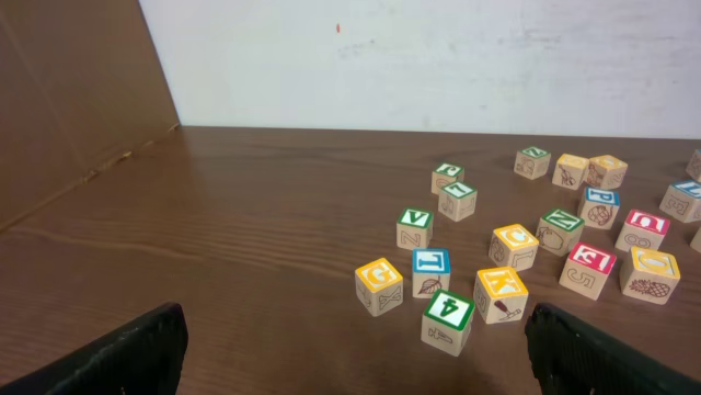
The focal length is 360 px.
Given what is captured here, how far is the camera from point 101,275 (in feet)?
1.173

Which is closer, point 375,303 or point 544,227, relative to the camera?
point 375,303

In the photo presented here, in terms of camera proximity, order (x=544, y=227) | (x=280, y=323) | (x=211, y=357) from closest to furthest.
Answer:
(x=211, y=357), (x=280, y=323), (x=544, y=227)

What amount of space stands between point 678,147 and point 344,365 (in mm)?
559

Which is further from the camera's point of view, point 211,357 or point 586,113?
point 586,113

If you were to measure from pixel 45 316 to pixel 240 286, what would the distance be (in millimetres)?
175

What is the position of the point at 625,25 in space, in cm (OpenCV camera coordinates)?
(36.2, -22.8, 46.7)

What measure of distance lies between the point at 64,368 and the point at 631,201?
502 millimetres

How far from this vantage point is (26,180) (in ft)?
1.519

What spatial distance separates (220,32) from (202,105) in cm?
15.1

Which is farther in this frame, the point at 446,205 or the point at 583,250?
the point at 446,205

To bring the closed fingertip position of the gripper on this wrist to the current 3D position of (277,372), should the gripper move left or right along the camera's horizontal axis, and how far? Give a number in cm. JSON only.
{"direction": "left", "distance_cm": 5.4}

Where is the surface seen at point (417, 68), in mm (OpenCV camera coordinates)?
(102, -203, 558)

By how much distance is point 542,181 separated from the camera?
448mm

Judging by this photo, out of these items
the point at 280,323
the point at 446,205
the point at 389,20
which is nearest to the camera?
the point at 280,323

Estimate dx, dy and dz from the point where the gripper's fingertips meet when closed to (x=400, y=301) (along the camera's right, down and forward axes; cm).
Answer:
(4.1, 5.3, 20.5)

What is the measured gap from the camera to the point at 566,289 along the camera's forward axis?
0.993 feet

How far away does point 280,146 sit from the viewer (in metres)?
0.598

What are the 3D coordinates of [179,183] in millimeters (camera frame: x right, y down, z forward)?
(-252, -20, 514)

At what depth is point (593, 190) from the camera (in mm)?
372

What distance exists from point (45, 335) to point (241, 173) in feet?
0.942

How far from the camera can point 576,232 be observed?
1.073 ft

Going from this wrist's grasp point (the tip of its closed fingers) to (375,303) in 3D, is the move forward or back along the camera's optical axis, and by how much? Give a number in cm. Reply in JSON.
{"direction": "forward", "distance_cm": 18.9}

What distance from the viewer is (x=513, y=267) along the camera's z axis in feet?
1.044

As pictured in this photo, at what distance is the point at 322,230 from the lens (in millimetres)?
397

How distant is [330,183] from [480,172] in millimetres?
202

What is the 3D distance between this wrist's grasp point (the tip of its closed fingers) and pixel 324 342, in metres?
0.199
